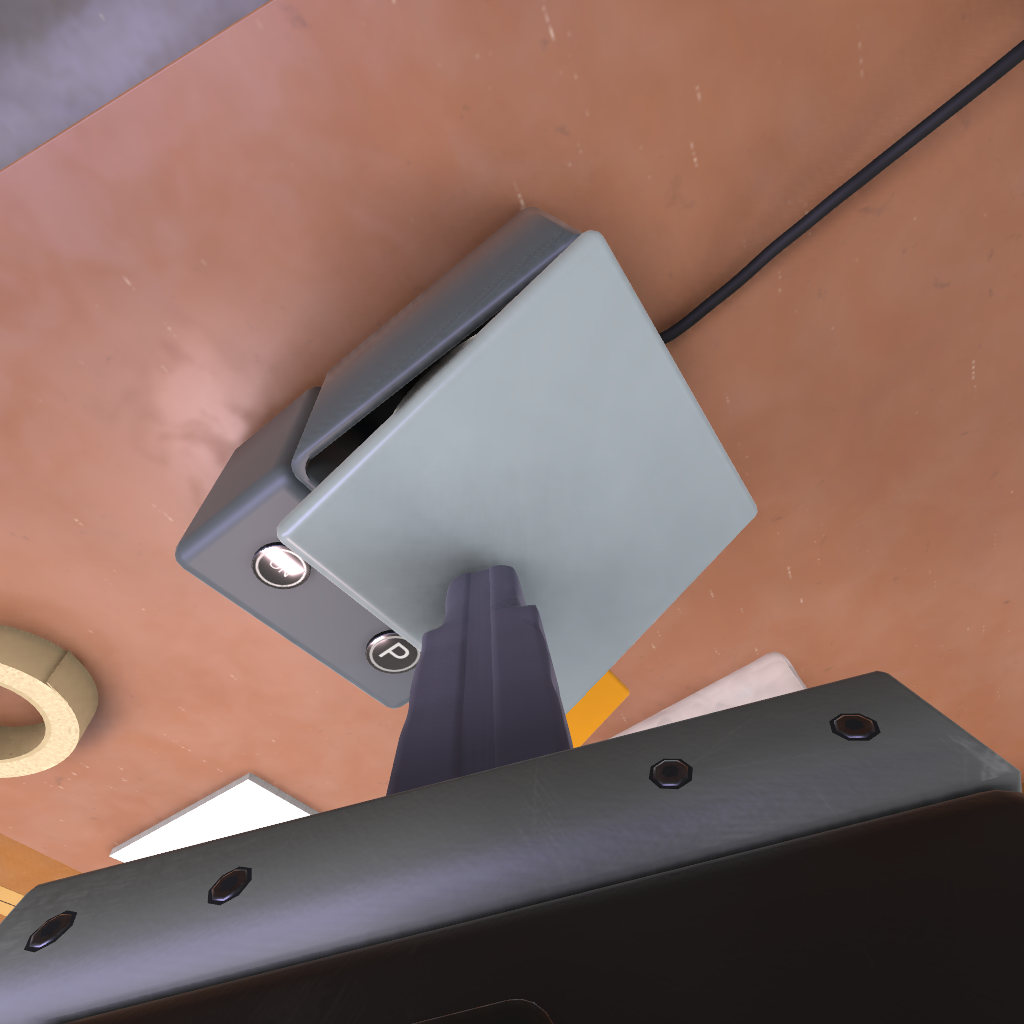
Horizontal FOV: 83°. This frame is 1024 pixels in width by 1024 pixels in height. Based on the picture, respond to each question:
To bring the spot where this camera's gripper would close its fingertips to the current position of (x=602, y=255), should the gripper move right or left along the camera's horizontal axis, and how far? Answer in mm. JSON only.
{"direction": "right", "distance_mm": 33}

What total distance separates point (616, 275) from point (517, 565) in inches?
3.73

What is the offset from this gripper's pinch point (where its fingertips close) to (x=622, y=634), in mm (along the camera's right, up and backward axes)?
(49, -17, -35)

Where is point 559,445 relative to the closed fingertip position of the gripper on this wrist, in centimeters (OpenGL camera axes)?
(2.2, 5.0, 0.1)

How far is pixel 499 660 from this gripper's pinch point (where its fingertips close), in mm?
64

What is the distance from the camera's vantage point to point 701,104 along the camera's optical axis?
0.243m

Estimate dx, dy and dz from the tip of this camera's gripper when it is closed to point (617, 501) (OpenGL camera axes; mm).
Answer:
(43, 33, -15)

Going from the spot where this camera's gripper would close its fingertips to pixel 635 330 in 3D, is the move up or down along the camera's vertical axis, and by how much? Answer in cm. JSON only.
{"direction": "up", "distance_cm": 8.6}

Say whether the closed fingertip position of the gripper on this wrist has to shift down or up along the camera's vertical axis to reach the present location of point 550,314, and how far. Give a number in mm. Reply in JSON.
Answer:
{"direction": "up", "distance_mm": 87}

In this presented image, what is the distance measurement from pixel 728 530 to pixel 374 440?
0.142 metres

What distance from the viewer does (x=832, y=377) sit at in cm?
32.1

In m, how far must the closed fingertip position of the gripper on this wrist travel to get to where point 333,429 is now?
0.081

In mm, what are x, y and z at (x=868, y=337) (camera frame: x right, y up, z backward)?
(193, 94, -311)

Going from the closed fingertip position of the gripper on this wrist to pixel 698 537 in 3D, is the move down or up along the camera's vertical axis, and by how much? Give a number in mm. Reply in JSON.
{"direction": "up", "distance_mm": 20}

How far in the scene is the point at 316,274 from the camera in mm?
259

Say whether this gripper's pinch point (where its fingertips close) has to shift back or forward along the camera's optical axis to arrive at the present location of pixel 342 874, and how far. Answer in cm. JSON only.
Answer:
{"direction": "back", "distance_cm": 12.2}

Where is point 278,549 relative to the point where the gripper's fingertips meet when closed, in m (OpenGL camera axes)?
(-0.082, 0.015, -0.036)

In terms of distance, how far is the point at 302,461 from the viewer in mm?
204

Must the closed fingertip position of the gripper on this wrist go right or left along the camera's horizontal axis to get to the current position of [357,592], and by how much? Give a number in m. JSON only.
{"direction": "left", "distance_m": 0.039}

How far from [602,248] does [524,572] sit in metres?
0.102
